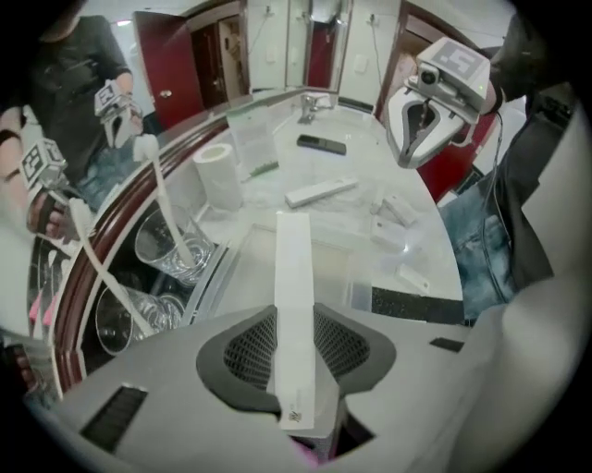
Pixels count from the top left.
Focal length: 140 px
Going straight from the surface at (378, 200) to the surface at (196, 175) covers fourteen inches.
Measured from the camera, the surface at (289, 169) is thirteen inches away.
The real-world distance between the surface at (203, 285) and the long white packet at (294, 276) is approximately four inches.
In this photo, of the surface at (196, 175) and the long white packet at (294, 276), the one closer to the camera is the long white packet at (294, 276).
Of the surface at (188, 300) and the surface at (203, 285), the one nearer the lens is the surface at (203, 285).
